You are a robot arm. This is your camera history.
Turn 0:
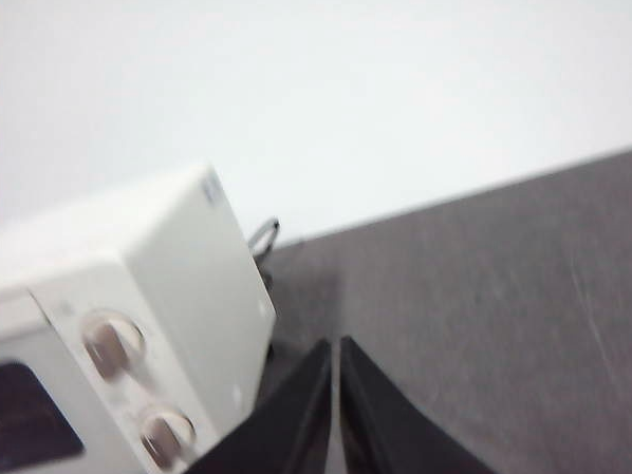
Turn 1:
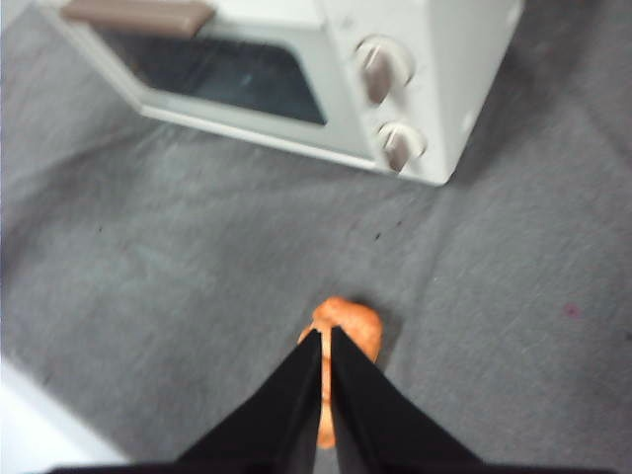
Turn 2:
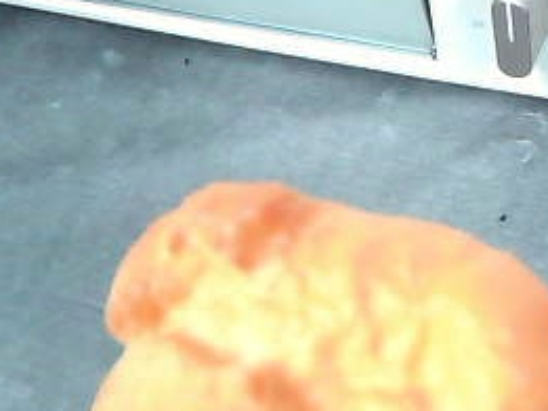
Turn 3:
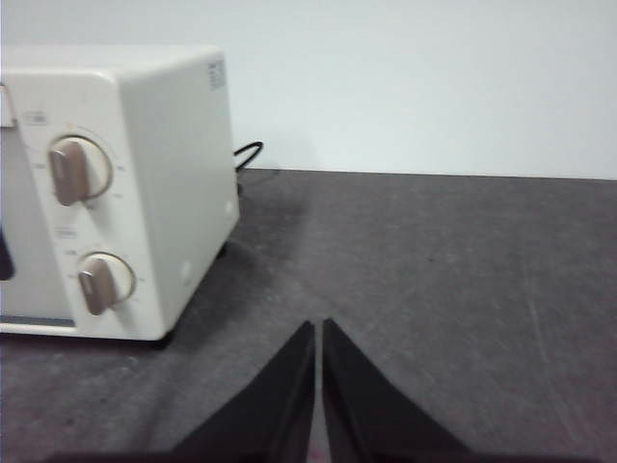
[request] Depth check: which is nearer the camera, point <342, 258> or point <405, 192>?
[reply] It looks like point <342, 258> is nearer.
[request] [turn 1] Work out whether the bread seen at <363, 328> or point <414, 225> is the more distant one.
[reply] point <414, 225>
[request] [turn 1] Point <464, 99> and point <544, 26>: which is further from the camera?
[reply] Point <544, 26>.
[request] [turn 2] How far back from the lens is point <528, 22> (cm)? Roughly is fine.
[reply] 26 centimetres or so.
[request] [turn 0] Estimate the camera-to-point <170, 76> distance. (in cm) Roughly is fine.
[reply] I'd estimate 69 centimetres.
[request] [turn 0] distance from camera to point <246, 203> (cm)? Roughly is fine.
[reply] 76 centimetres.
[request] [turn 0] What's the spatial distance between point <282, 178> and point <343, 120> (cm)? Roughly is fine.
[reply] Looks like 13 centimetres.
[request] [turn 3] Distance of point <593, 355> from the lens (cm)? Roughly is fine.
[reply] The depth is 33 centimetres.
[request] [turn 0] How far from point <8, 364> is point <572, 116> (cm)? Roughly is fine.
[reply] Just about 71 centimetres.
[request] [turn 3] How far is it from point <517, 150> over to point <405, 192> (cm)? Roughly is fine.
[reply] My estimate is 20 centimetres.
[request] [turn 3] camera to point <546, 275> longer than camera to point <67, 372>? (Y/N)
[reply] Y
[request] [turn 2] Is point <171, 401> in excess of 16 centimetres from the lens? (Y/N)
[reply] N
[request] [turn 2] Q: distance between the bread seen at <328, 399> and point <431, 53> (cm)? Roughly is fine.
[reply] Roughly 24 centimetres.
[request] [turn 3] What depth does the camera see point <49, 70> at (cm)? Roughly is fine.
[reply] Close to 23 centimetres.
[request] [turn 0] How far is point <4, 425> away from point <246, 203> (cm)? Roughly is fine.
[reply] Looks like 47 centimetres.
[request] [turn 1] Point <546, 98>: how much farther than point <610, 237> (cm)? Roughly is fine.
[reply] by 7 centimetres
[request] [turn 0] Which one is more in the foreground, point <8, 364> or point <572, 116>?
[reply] Point <8, 364> is nearer.
